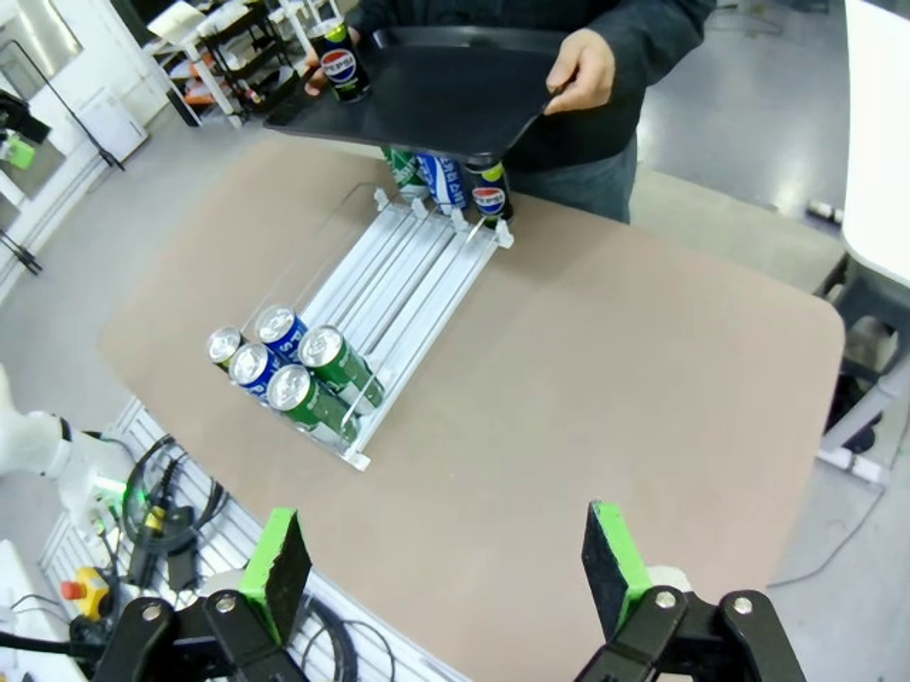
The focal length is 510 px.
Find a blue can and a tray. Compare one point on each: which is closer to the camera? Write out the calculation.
Blue can: at (452, 198), depth ≈ 71.8 cm
Tray: at (457, 91), depth ≈ 55.5 cm
Comparison: 55.5 < 71.8
Closer: tray
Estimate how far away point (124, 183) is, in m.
3.08
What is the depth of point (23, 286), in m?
2.98
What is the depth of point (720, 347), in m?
0.56
